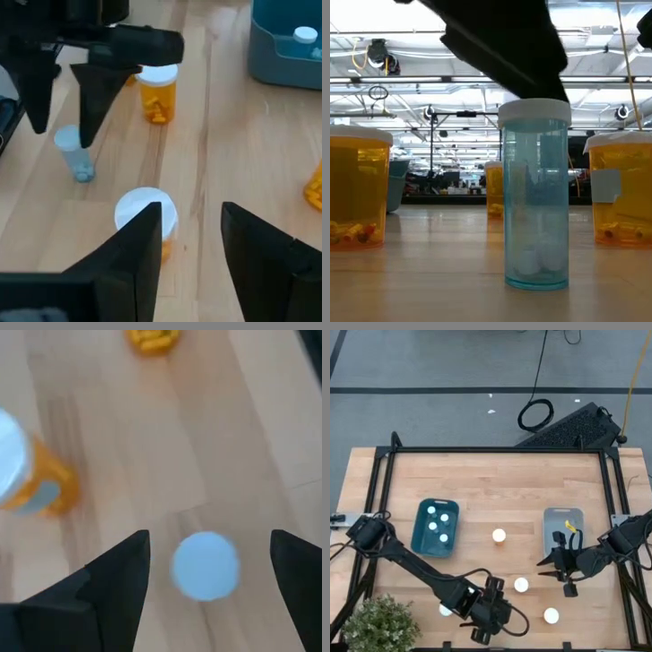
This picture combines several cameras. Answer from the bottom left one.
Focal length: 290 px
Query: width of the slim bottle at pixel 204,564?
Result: 2.7cm
